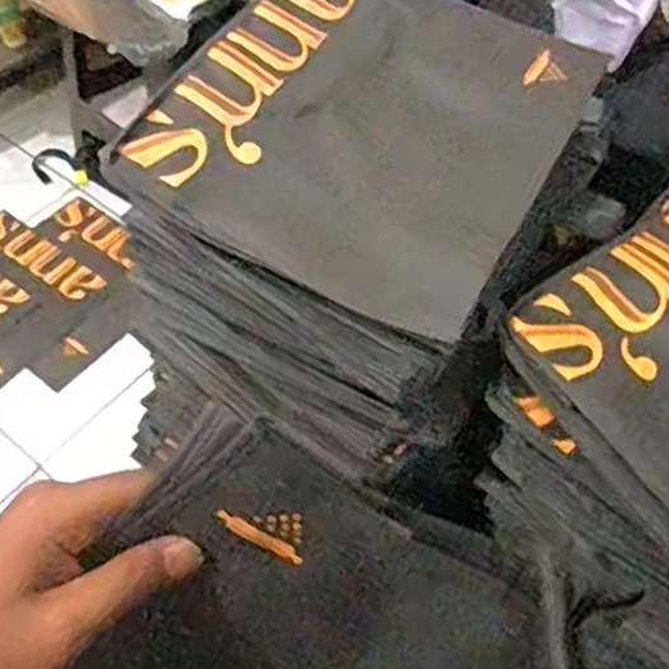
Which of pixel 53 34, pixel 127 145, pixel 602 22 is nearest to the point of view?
pixel 127 145

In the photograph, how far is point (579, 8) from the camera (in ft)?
2.548

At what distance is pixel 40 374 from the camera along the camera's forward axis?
4.377 feet

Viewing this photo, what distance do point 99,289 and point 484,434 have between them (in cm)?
97.3

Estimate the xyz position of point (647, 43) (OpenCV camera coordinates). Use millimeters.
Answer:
(322, -299, 800)

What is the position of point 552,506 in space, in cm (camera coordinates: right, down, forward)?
(17.3, 13.5, 65.6)

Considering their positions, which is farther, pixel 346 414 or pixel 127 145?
pixel 346 414

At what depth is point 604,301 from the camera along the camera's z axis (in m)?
0.568

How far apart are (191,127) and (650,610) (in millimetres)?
489

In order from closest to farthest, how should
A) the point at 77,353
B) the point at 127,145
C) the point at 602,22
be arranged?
the point at 127,145 < the point at 602,22 < the point at 77,353

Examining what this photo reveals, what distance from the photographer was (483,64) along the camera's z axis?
60.7cm

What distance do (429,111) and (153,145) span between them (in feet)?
0.663

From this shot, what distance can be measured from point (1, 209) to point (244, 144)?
112.5 cm

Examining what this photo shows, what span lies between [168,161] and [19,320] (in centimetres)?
94.5

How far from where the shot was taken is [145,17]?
92.0 centimetres

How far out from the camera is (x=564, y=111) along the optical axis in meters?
0.583

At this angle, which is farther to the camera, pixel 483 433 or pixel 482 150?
pixel 483 433

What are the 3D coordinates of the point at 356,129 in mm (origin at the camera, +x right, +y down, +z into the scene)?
(16, -152, 586)

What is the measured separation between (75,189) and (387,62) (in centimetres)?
111.4

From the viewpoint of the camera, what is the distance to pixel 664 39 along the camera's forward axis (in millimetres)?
789

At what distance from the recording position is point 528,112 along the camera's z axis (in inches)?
23.05

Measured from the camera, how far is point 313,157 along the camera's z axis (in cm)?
57.6

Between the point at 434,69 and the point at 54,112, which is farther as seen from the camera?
the point at 54,112
